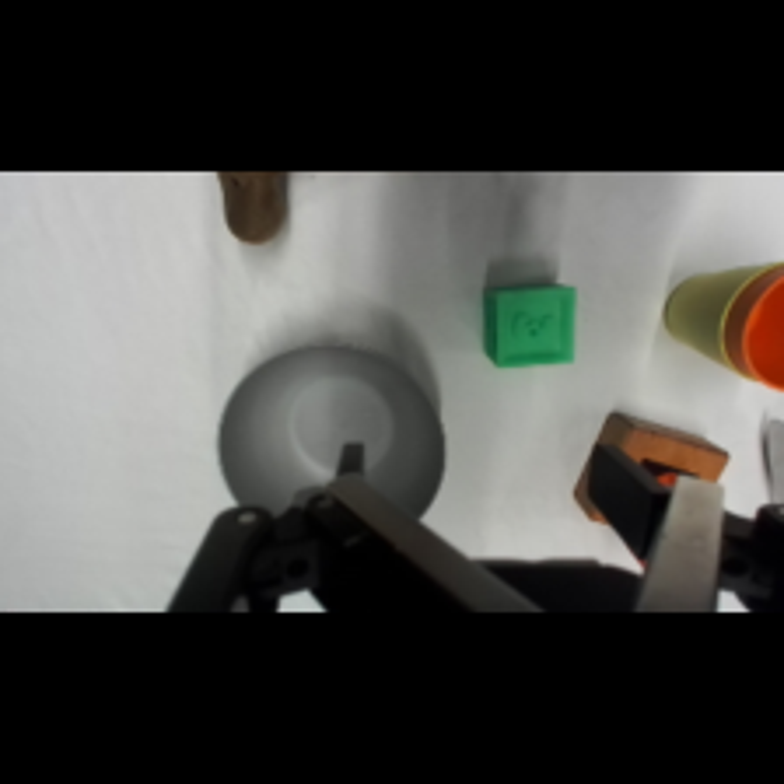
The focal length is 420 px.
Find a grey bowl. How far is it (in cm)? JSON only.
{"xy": [330, 428], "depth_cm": 37.7}
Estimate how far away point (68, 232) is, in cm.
33.6
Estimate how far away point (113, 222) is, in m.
0.333
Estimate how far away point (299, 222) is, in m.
0.332
